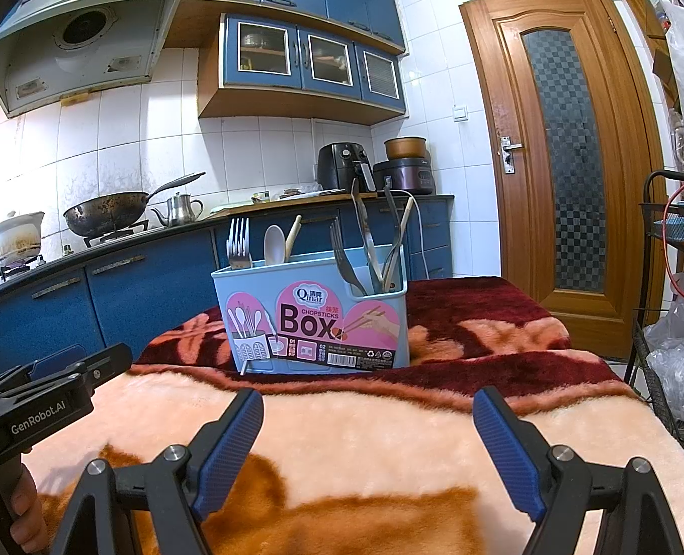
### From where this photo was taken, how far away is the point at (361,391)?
24 centimetres

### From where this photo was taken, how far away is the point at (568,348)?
26 centimetres

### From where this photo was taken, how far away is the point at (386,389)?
24 centimetres

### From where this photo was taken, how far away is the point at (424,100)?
151 centimetres

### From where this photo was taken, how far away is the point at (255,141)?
137 centimetres

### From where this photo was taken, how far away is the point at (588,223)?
101 centimetres

